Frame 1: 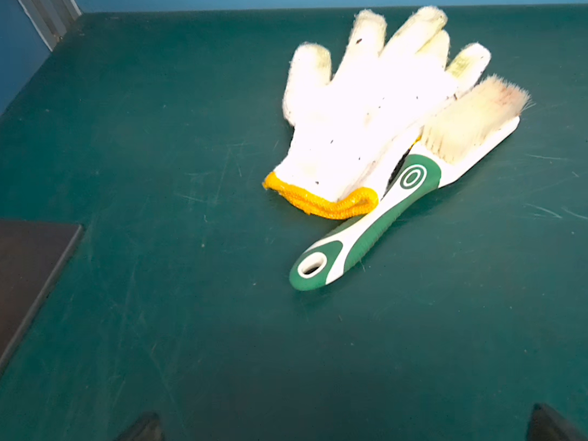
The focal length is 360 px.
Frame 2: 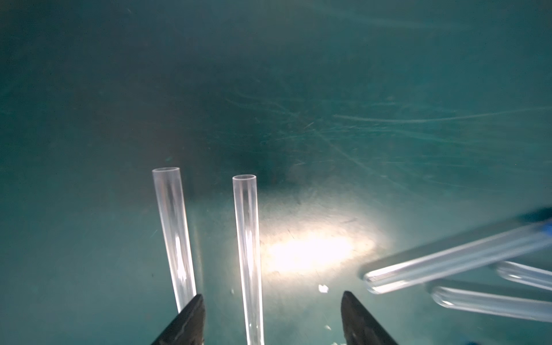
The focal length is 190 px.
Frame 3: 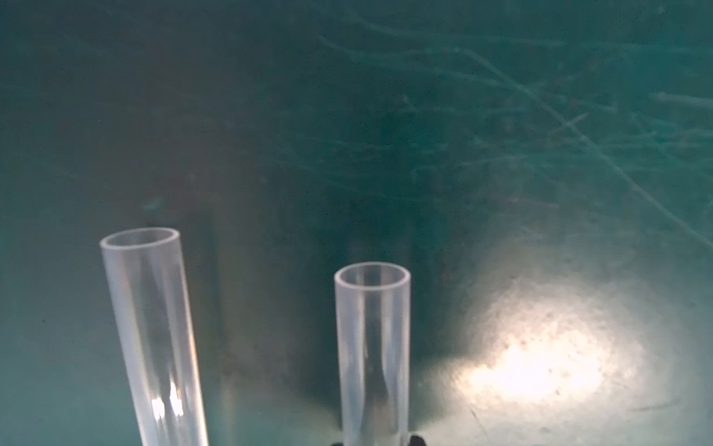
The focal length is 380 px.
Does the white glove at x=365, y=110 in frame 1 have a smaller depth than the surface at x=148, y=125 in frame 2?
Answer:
No
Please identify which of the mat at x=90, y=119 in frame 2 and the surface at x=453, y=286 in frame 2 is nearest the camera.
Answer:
The mat at x=90, y=119 in frame 2
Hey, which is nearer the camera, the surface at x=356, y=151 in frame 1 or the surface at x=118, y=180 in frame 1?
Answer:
The surface at x=356, y=151 in frame 1
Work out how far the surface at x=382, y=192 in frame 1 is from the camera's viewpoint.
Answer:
Approx. 18.9 centimetres
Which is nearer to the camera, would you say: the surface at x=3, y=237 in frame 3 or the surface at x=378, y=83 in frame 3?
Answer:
The surface at x=378, y=83 in frame 3
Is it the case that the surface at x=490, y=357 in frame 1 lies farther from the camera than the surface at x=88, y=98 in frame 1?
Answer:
No
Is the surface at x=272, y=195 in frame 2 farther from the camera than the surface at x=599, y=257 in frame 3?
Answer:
Yes
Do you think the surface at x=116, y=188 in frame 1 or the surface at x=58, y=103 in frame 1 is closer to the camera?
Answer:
The surface at x=116, y=188 in frame 1
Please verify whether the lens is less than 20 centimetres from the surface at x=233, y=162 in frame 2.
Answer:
Yes
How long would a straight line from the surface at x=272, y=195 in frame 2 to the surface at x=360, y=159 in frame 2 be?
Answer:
Approx. 6.5 centimetres
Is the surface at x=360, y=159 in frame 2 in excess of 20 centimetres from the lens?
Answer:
No
